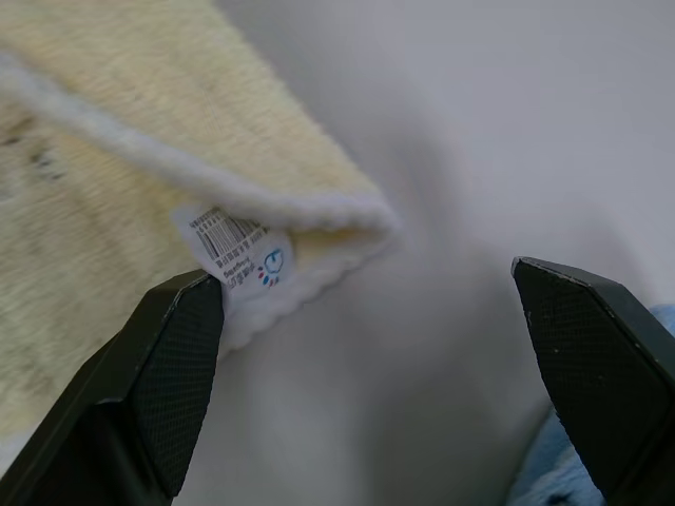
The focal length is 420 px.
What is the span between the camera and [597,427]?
70mm

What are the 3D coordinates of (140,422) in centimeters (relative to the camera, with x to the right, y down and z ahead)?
(-2.8, 2.5, 6.0)

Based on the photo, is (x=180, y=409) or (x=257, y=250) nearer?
(x=180, y=409)

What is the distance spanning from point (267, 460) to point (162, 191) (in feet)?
0.224

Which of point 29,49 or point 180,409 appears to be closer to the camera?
point 180,409

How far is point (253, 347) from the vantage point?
0.348 feet

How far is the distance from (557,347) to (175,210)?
0.085 m

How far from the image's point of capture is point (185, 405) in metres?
0.072

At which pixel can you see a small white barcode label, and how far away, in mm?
[234,252], 95 mm

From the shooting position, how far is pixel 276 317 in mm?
107

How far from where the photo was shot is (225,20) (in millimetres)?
119

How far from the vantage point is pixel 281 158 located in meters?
0.101

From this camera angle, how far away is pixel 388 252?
12.1 centimetres

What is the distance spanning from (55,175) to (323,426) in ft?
0.285

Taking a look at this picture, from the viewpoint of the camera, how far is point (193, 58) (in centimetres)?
11.1

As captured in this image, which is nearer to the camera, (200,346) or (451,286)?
(200,346)

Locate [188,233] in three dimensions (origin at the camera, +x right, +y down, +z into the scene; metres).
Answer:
(-0.032, -0.004, 0.093)

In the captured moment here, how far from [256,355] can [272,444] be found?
2.2 centimetres
